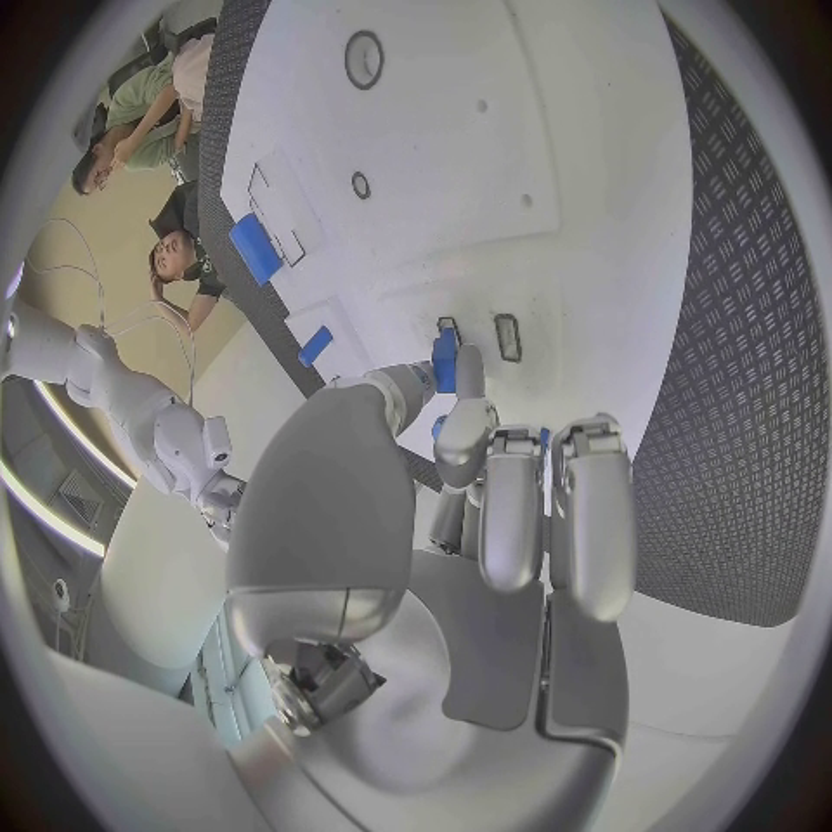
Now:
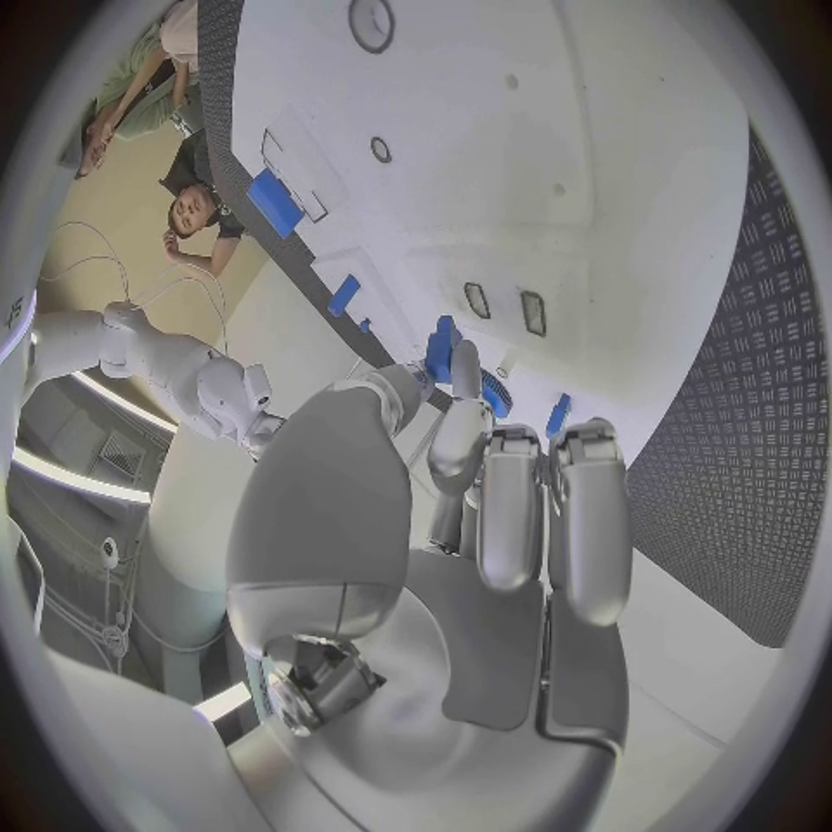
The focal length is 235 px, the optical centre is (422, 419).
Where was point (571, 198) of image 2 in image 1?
[538, 207]
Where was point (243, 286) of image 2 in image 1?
[216, 347]
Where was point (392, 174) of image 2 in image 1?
[370, 209]
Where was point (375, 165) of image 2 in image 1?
[354, 202]
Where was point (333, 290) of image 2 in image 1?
[303, 343]
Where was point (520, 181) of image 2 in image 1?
[491, 198]
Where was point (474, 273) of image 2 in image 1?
[447, 305]
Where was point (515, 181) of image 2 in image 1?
[487, 199]
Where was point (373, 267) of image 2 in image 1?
[346, 316]
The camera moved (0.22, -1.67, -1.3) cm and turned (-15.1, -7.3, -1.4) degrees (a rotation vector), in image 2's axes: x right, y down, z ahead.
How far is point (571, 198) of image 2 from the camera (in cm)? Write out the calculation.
In image 1: (538, 207)
Lens distortion: too large to triangulate
Depth ≈ 5.5 cm
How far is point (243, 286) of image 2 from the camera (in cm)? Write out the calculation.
In image 1: (216, 347)
Lens distortion: too large to triangulate
Depth ≈ 98.4 cm
